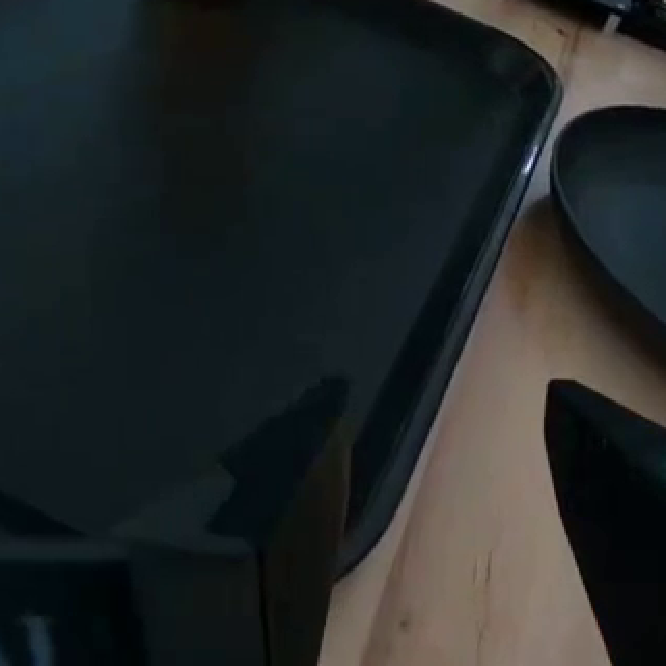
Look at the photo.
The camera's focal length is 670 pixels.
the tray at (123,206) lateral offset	131 mm to the left.
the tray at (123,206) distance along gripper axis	195 mm.
